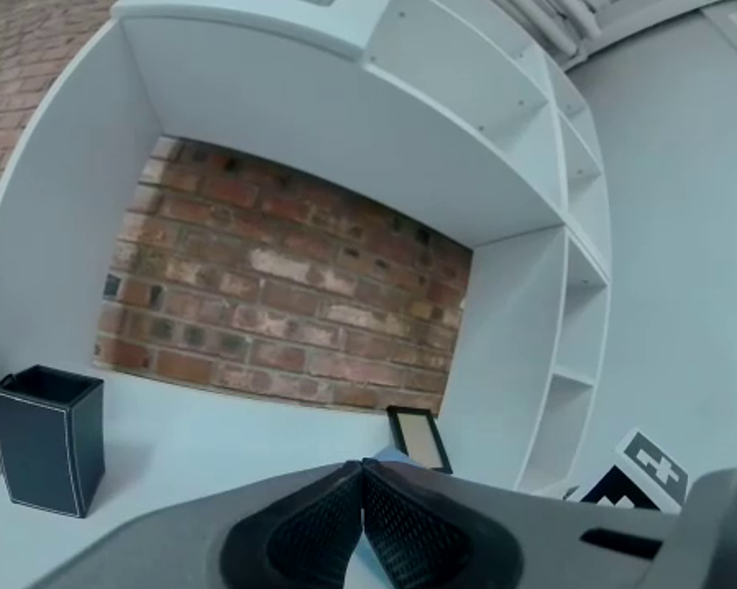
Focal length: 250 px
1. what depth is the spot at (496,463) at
34.3 cm
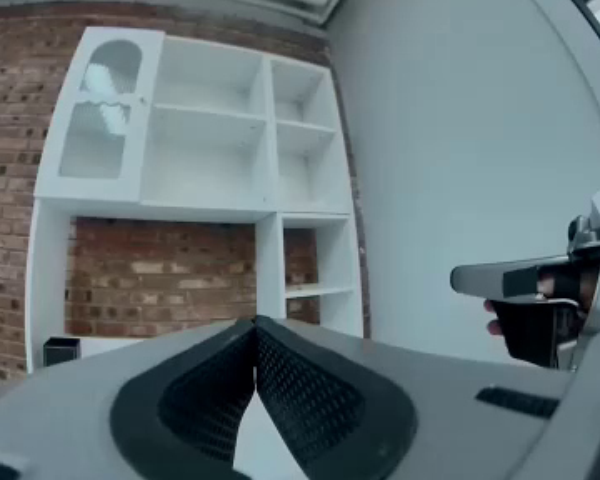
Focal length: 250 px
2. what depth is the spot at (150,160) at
71.8 cm
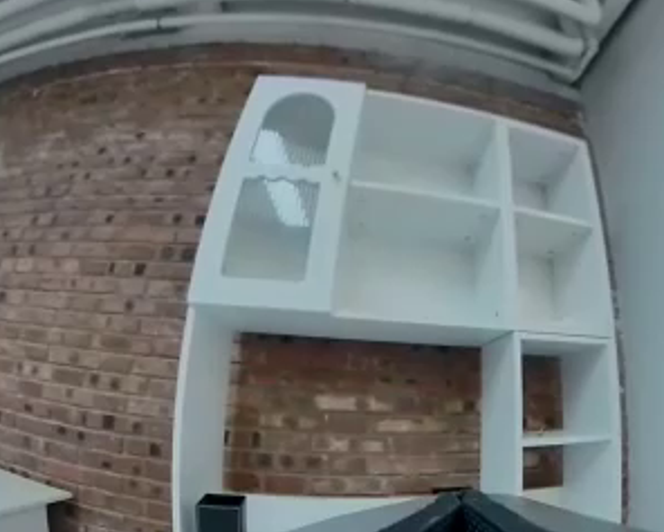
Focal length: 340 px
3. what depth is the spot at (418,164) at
108.2 cm
